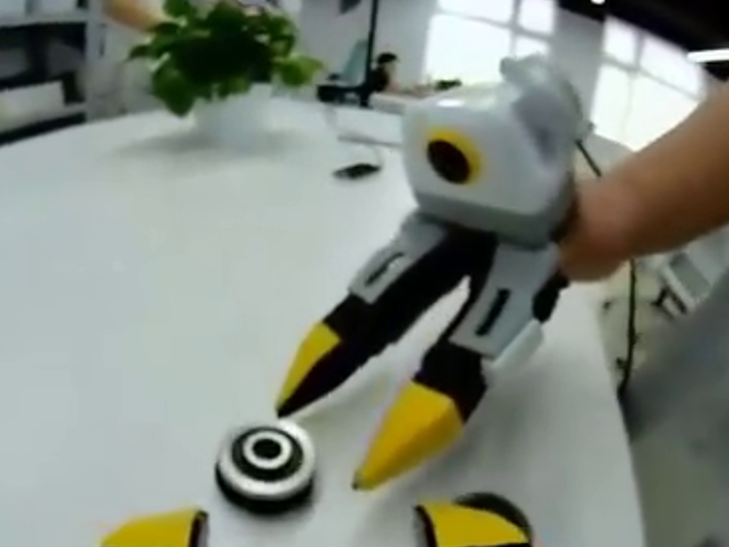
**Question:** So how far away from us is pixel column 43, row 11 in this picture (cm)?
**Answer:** About 137.0 centimeters from the camera.

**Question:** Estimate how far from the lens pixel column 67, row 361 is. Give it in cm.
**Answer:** It's about 20.4 centimeters away.

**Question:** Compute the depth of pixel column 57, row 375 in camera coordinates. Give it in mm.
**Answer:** 191 millimeters or so.

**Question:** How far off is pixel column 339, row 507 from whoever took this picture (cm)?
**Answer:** Roughly 16.3 centimeters from the viewpoint.

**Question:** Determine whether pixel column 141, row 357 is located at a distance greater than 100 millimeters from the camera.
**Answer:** Yes.

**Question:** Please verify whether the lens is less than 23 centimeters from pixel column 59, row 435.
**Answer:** Yes.

